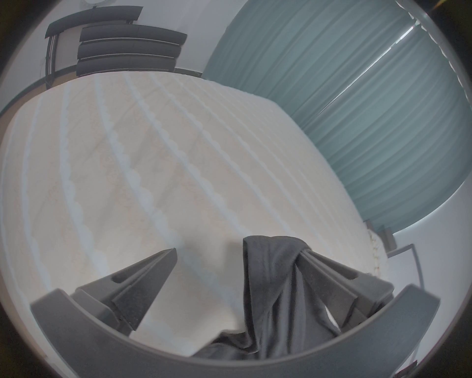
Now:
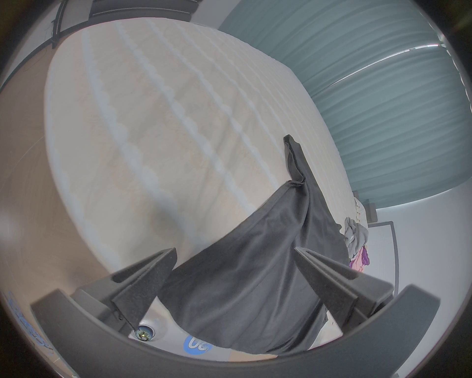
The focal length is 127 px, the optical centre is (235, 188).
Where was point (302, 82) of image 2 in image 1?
[291, 114]
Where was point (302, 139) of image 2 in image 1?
[278, 216]
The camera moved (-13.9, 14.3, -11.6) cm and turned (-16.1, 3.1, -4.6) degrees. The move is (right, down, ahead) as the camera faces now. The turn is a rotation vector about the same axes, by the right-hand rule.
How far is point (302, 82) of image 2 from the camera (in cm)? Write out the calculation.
Match in image 1: (291, 114)
Lens distortion: too large to triangulate
Estimated depth ≈ 105.0 cm
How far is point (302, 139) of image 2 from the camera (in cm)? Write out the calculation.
Match in image 1: (278, 216)
Lens distortion: too large to triangulate
Estimated depth ≈ 35.1 cm
